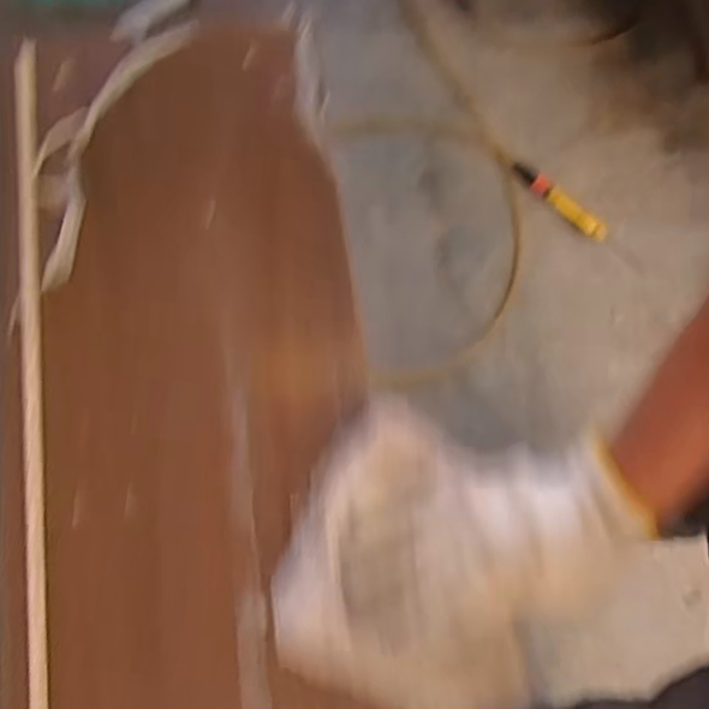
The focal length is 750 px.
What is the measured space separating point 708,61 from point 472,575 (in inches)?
38.58

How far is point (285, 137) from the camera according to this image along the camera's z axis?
58.0 centimetres

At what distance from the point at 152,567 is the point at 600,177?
112.7 cm

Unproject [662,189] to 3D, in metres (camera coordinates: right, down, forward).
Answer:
(0.557, -0.299, 1.344)

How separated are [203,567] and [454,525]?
0.582ft

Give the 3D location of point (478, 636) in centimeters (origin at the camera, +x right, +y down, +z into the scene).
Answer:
(7.3, 16.4, 45.1)

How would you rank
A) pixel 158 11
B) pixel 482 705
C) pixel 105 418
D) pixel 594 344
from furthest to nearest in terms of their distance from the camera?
pixel 594 344
pixel 158 11
pixel 105 418
pixel 482 705

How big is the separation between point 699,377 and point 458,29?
1148 mm

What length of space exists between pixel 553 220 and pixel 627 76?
322 mm

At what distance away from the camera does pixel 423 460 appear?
49.0cm

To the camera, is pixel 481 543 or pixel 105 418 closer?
pixel 481 543

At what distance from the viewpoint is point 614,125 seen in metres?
1.364

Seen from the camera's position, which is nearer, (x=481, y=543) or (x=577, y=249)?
(x=481, y=543)

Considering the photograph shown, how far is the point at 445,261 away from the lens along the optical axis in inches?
51.88

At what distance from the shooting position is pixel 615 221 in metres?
1.329

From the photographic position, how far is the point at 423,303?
129.0 centimetres

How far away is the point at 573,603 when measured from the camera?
0.444 m

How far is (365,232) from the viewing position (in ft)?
4.283

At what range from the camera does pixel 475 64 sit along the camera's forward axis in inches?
53.53

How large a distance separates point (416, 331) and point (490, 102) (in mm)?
456

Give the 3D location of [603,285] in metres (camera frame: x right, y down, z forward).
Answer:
(0.430, -0.120, 1.293)

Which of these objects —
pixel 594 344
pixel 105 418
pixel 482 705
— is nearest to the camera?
pixel 482 705

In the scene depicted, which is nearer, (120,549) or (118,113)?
(120,549)
